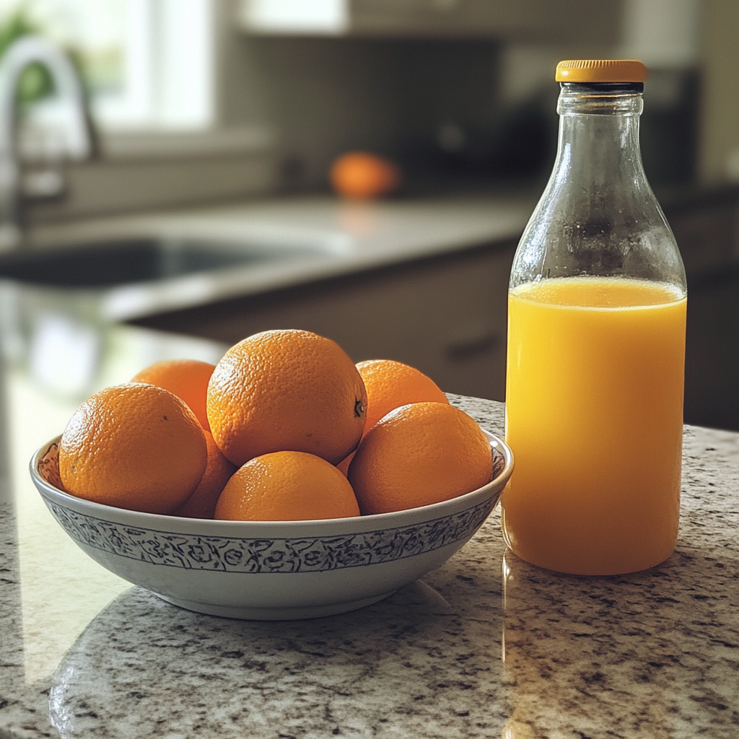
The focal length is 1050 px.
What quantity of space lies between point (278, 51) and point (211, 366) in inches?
114

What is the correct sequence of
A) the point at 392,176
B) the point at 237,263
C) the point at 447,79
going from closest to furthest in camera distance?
the point at 237,263, the point at 392,176, the point at 447,79

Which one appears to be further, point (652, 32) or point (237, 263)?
point (652, 32)

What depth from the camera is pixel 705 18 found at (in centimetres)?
397

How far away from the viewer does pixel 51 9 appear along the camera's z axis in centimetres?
293

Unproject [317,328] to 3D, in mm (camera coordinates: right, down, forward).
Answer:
(-106, -85, 2143)

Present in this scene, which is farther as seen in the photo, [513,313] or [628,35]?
[628,35]

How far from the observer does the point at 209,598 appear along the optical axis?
562 mm

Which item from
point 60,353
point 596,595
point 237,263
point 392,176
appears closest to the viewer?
point 596,595

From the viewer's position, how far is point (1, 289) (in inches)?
80.7

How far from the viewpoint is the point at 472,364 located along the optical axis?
2.65 m

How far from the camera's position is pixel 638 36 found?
393cm

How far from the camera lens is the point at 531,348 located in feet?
2.16

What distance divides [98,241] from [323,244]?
1.94 feet

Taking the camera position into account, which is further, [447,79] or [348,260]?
[447,79]

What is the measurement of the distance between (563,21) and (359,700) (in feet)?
11.9

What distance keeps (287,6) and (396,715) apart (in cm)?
285

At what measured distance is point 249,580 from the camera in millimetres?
542

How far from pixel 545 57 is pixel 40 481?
3.63m

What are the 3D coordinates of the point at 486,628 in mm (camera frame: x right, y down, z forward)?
(65, 145, 583)

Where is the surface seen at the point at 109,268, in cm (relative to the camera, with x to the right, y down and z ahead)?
(-67, -26, 268)

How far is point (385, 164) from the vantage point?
11.2 feet

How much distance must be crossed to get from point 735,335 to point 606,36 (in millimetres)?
1215
